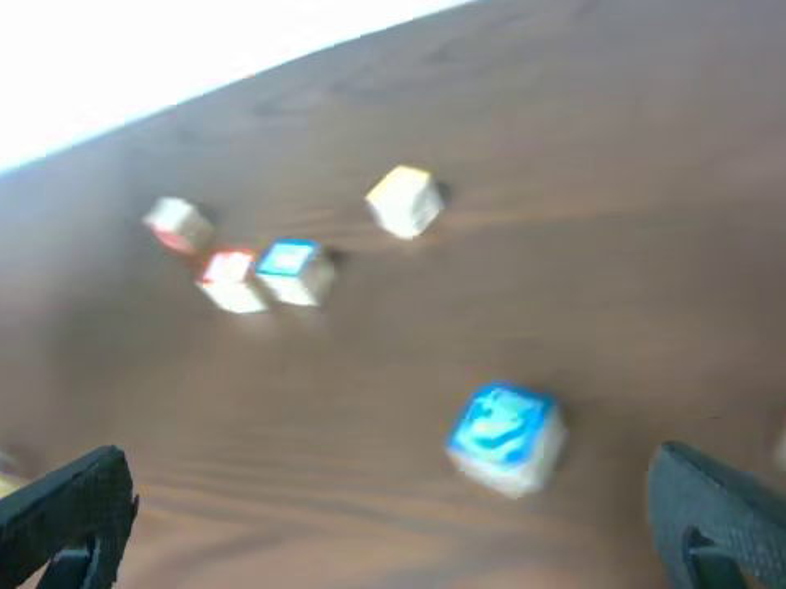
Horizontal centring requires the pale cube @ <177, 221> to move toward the right.
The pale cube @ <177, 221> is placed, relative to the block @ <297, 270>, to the left in this shot.
